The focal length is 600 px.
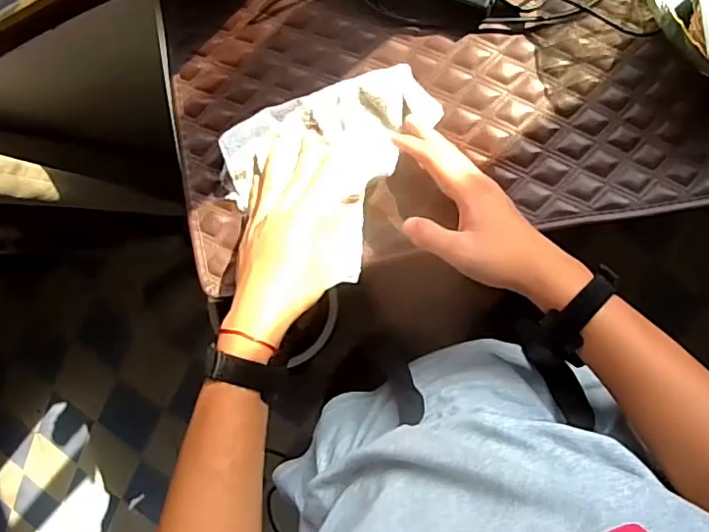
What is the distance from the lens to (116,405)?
1.569 meters

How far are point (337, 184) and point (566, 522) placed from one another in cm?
33.9

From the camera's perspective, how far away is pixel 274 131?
544mm

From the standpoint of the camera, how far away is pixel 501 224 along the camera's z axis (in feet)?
1.459

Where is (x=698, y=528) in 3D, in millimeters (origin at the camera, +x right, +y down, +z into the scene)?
(199, 149, 282)

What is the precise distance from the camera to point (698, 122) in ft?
1.656

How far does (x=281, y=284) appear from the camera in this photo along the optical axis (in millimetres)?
481

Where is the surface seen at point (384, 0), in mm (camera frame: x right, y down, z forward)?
(23, -254, 534)

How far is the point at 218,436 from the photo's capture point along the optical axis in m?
0.435

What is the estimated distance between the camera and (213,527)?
15.87 inches

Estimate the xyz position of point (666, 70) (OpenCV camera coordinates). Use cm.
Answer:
(29.4, -19.9, 50.6)

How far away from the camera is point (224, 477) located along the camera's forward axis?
42.3 centimetres

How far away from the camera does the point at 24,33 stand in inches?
21.54
